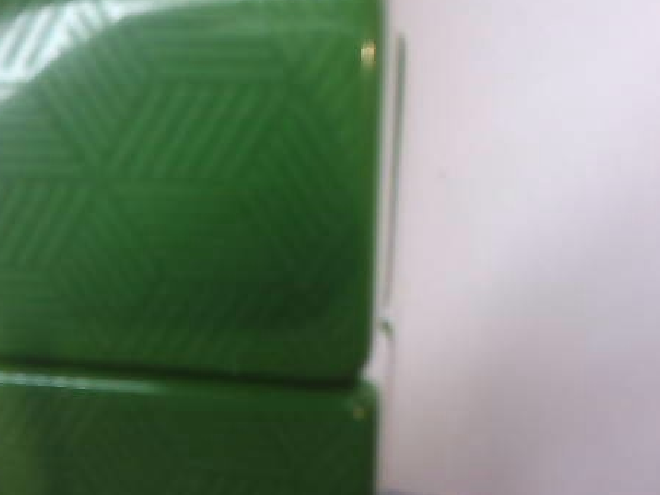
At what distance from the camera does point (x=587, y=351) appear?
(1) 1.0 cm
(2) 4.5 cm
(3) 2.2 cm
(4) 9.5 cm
(4) 9.5 cm

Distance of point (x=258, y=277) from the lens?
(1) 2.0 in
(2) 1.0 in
(1) 2.0 in

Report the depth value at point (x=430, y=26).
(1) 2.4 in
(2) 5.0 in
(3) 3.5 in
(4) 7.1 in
(3) 3.5 in

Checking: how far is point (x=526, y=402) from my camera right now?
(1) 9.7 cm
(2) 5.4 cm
(1) 9.7 cm

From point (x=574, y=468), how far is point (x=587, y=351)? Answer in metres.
0.018 m.

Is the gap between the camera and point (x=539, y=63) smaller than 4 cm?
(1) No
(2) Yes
(1) No

